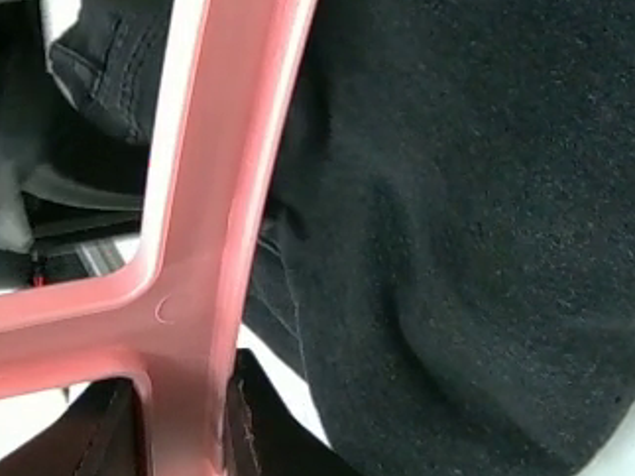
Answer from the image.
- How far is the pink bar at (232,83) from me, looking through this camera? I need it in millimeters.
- approximately 109mm
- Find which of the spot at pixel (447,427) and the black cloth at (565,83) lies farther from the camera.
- the spot at pixel (447,427)
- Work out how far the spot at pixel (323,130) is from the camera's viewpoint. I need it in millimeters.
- approximately 245mm
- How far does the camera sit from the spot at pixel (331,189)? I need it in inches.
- approximately 9.7in
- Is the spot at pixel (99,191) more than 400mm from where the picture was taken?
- no
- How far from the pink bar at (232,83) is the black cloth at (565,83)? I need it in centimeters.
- approximately 10.6cm
